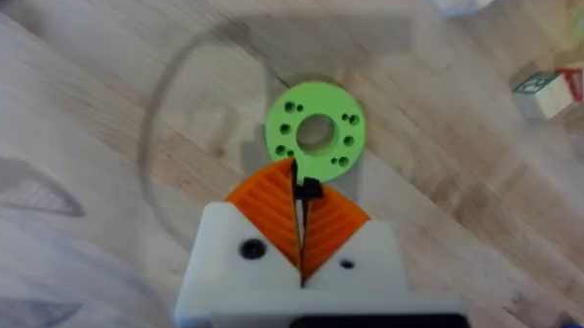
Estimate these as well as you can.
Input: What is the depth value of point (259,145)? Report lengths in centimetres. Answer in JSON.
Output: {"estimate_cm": 32.3}
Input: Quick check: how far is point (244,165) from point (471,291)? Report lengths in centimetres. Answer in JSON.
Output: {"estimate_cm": 29.5}
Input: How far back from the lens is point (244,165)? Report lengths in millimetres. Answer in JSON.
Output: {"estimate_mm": 327}
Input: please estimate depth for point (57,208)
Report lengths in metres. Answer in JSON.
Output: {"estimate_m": 0.319}
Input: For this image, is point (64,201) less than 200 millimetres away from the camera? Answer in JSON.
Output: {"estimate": false}
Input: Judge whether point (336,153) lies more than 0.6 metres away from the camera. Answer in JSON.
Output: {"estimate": false}
